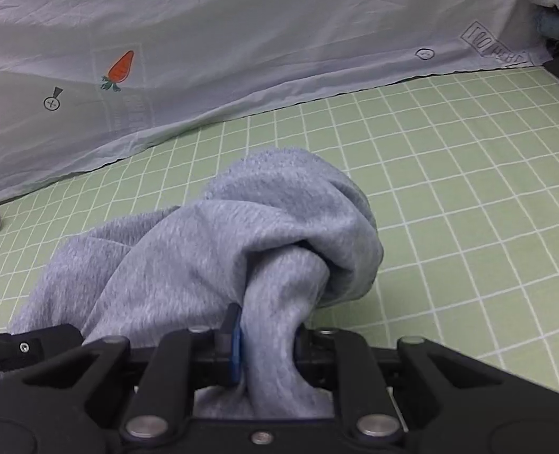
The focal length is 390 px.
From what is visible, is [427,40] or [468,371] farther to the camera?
[427,40]

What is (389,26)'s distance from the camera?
0.512 meters

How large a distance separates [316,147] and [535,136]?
0.270 metres

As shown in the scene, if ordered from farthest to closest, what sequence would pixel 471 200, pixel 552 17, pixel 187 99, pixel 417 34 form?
1. pixel 187 99
2. pixel 417 34
3. pixel 552 17
4. pixel 471 200

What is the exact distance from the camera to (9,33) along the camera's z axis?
0.447 meters

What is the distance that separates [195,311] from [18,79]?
596 mm

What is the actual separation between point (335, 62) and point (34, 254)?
525 mm

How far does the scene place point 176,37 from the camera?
1.691ft

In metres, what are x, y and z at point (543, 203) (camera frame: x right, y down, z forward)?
(0.256, -0.021, 0.319)

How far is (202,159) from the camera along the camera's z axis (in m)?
0.524

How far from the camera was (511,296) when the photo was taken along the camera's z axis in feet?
0.888

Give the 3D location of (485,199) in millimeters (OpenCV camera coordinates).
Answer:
(200, -25, 345)

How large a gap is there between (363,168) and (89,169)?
17.72 inches

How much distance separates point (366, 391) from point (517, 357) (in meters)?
0.238

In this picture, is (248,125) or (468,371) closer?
(468,371)

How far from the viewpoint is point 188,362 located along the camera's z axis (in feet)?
0.261

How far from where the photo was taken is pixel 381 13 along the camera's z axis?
0.499m

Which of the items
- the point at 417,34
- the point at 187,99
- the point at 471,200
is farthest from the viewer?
the point at 187,99

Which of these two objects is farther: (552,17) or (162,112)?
(162,112)

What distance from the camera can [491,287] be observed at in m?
0.282

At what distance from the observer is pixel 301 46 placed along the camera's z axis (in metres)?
0.543

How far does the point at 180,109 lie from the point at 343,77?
0.259 metres

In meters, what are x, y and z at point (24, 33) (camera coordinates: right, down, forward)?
(-0.388, -0.295, 0.456)
